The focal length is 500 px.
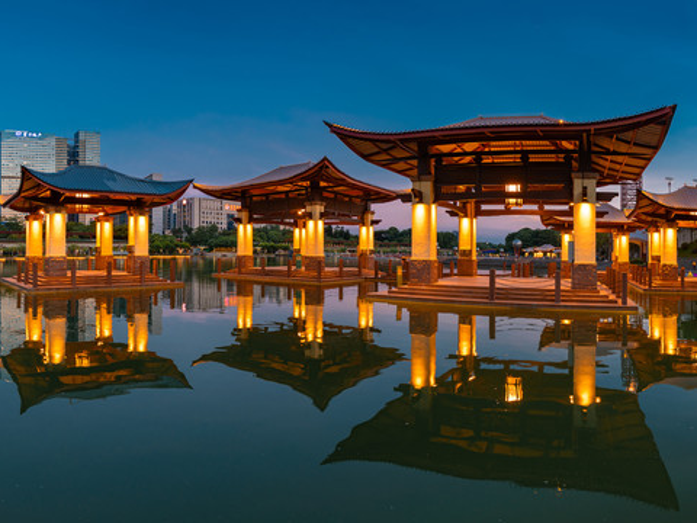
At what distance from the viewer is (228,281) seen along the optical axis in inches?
1040

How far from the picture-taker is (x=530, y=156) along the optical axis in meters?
17.9

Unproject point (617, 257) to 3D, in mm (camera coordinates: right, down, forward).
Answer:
(17770, -238, 33175)

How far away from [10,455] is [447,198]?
1527 cm

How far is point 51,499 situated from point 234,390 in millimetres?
2793

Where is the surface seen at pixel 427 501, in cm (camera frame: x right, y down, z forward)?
(55, 168, 349)

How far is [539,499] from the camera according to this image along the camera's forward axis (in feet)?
11.7

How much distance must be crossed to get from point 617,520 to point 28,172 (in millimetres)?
24385

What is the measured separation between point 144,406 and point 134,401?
253 mm

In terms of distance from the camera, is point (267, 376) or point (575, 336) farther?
point (575, 336)

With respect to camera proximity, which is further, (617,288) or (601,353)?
(617,288)

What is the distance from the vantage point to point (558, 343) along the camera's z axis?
944 centimetres

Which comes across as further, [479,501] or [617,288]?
[617,288]

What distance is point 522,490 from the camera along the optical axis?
145 inches

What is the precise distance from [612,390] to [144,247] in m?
23.5

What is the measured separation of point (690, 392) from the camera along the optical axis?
20.7 ft

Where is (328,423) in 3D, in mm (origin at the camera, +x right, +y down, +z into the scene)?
(-199, 1637, 5045)

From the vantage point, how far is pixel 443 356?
27.0 ft

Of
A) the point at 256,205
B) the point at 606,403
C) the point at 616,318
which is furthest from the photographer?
the point at 256,205

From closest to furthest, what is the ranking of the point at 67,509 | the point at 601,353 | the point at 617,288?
the point at 67,509, the point at 601,353, the point at 617,288

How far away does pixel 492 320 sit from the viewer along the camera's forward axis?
1249 cm

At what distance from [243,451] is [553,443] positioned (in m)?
2.80

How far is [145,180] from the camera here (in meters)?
25.3
